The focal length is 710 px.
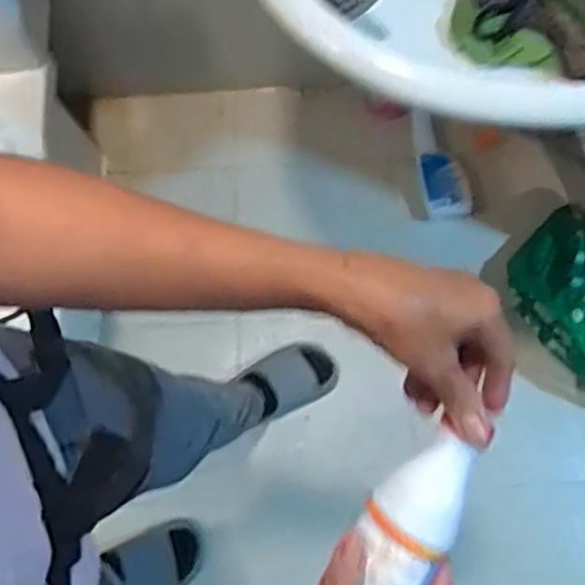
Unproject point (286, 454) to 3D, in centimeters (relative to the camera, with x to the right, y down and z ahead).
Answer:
(-0.8, 27.1, 124.0)

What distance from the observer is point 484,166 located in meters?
1.362

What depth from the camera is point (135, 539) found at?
121.0 cm

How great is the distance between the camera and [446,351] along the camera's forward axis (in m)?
0.375

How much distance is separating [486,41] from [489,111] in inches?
6.44

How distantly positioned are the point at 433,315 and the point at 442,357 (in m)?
0.029

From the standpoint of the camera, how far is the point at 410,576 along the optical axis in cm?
40.8

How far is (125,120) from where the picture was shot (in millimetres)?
1398

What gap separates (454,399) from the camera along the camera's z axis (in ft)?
1.290

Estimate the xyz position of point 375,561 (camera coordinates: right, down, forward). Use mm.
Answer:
(47, 150, 412)

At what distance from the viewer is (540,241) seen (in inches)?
48.60

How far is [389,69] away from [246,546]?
0.868 metres

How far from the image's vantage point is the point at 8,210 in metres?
0.336

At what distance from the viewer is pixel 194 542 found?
3.957ft

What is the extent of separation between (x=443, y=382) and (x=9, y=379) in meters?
0.276

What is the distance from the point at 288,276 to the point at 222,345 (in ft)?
3.189

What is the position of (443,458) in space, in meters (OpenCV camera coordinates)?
(0.088, 0.094, 0.415)
